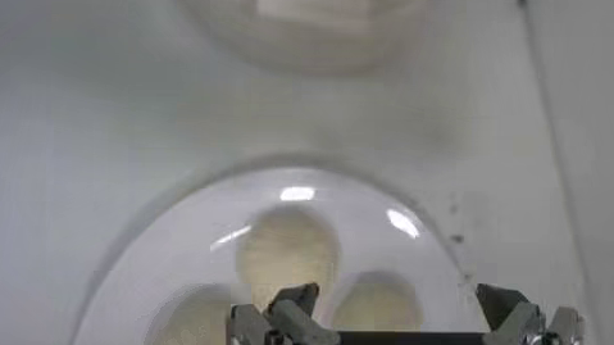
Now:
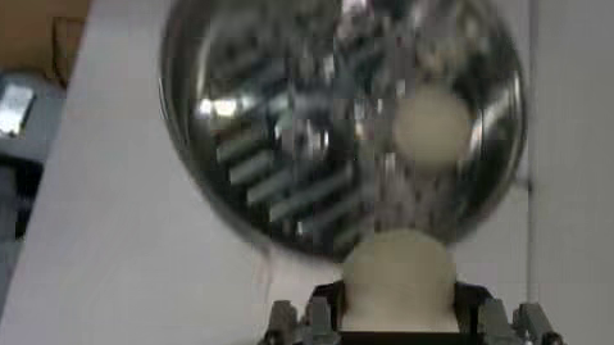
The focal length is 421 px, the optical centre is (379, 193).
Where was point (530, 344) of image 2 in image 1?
on the gripper
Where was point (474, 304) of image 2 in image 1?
on the gripper
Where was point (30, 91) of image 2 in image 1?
out of view
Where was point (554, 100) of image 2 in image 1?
out of view
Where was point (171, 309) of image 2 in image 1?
[163, 85]
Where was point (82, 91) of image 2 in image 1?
out of view
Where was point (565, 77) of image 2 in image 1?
out of view
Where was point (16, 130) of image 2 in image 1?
out of view
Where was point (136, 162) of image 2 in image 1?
out of view
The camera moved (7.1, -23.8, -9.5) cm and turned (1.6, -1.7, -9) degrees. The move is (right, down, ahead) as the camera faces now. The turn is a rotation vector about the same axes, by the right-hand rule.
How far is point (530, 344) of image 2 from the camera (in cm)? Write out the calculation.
Match in image 1: it moves with the camera, so can't triangulate
Estimated depth ≈ 15.8 cm
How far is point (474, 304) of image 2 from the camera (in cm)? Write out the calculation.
Match in image 1: it moves with the camera, so can't triangulate
Estimated depth ≈ 20.5 cm
